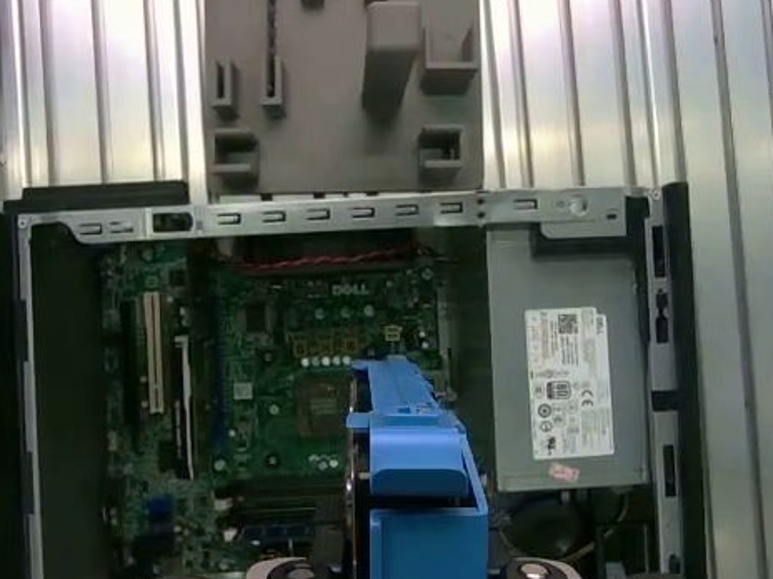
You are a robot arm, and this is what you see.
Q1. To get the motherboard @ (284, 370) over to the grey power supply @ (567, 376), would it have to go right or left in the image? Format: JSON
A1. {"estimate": "right"}

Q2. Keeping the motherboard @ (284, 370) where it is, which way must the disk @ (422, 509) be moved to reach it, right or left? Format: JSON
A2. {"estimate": "left"}

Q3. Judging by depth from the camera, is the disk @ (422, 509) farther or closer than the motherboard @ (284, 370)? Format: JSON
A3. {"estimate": "closer"}

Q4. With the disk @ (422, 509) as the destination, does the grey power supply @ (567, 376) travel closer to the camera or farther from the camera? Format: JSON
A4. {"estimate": "closer"}

